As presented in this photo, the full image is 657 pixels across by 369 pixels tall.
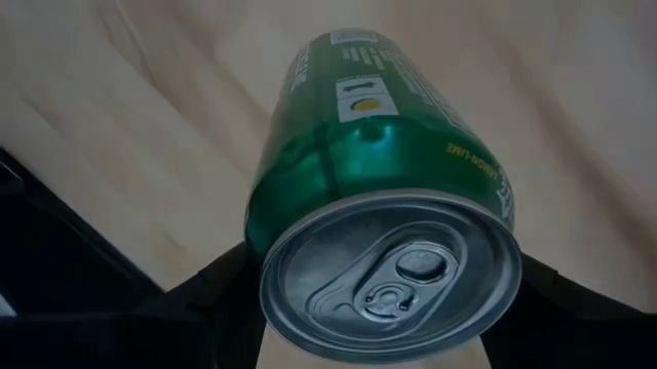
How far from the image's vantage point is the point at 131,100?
9.33 inches

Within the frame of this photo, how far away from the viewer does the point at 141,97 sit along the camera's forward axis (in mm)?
235

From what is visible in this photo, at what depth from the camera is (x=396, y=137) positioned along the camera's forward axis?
2.45 inches

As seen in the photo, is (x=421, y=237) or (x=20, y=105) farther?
(x=20, y=105)

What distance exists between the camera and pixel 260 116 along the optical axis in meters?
0.224

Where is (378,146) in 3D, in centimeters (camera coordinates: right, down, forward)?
(0.9, -0.7, 6.1)

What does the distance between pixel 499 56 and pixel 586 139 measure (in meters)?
0.072

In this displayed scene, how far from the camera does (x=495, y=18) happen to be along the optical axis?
0.177 meters

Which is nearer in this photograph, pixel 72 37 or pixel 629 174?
pixel 629 174

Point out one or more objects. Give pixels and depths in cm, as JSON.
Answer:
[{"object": "green can", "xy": [385, 195], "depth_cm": 5.8}]

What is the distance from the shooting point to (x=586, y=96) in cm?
18.4

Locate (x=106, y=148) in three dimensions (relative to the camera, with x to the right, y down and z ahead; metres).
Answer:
(-0.176, -0.030, 0.258)

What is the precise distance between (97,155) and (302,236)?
0.271 meters

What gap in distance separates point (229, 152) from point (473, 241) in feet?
0.669

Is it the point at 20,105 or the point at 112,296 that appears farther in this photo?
the point at 112,296

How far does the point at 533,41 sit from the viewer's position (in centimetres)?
17.8

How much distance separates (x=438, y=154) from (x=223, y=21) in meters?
0.190

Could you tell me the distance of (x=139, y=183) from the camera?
26.7 centimetres
